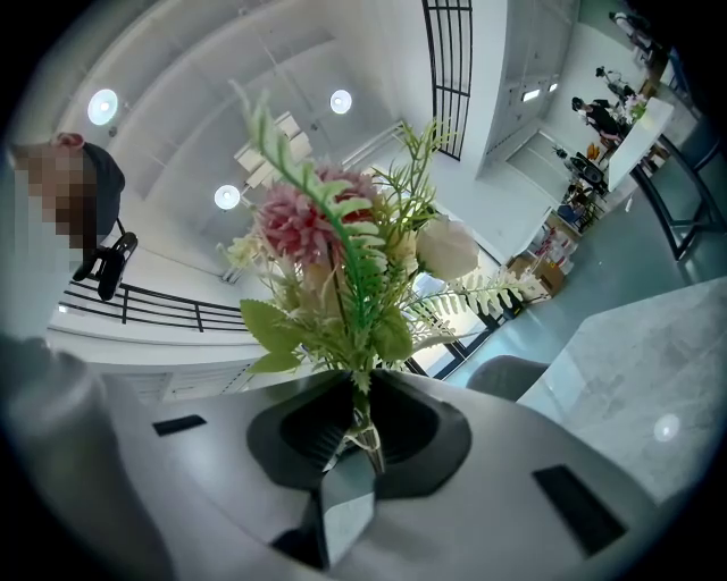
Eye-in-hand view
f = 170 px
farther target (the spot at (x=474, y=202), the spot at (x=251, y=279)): spot at (x=251, y=279)
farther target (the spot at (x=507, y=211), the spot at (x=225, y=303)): spot at (x=225, y=303)
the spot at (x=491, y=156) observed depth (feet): 9.7
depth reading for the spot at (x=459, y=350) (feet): 8.6
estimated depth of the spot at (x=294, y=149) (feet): 9.5
